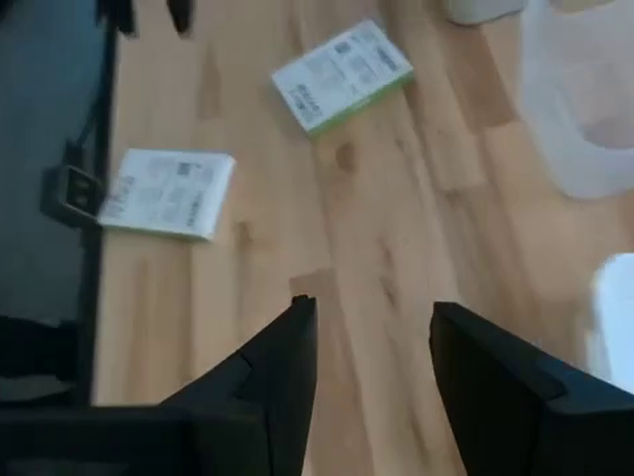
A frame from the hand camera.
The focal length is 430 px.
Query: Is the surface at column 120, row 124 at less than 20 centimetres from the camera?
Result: no
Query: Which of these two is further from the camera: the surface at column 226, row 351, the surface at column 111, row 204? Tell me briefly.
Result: It would be the surface at column 111, row 204.
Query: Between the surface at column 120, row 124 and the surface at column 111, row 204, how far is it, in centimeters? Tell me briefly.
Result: Somewhere around 11.1 centimetres.
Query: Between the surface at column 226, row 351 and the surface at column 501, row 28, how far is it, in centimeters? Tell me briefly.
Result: Looks like 38.7 centimetres.
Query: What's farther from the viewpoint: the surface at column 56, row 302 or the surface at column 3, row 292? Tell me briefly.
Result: That would be the surface at column 3, row 292.
